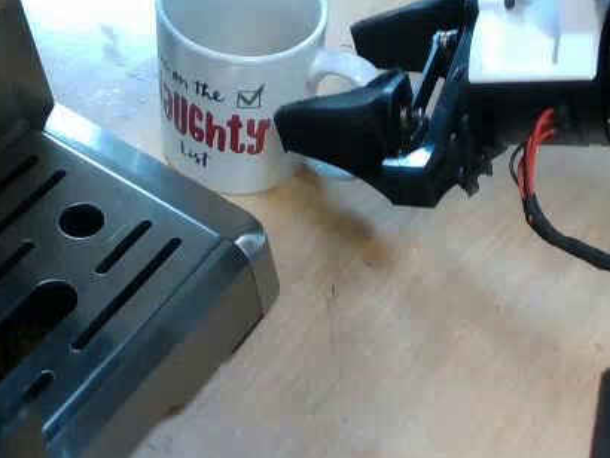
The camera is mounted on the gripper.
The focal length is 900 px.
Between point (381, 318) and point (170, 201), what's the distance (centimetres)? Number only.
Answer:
11.8
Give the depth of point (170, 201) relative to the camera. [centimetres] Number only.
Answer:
39.2
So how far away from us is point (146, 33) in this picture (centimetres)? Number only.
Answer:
54.4
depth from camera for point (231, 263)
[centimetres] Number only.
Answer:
37.6
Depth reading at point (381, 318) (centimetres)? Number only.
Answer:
43.4
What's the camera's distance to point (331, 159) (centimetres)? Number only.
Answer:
40.8
